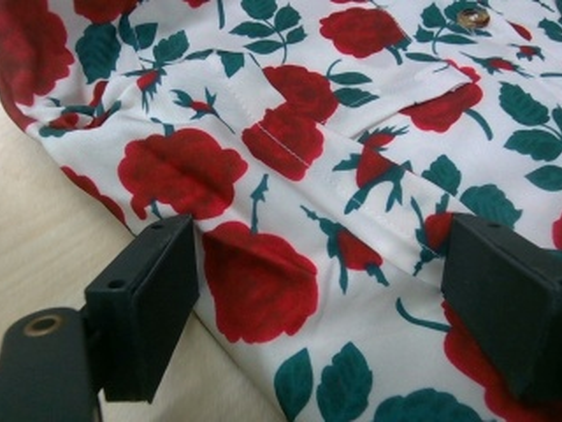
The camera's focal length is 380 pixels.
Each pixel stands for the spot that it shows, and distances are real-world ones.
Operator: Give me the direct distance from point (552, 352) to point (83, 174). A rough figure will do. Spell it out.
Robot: Four inches
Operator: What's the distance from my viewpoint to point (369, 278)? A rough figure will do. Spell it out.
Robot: Four inches
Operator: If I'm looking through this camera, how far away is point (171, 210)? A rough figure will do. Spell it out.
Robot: Four inches
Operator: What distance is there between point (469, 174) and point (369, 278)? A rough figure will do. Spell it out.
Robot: Two inches
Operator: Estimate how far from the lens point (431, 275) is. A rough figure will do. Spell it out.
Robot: Four inches
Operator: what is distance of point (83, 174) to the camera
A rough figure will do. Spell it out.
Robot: Four inches
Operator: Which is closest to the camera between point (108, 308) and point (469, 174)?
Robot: Point (108, 308)
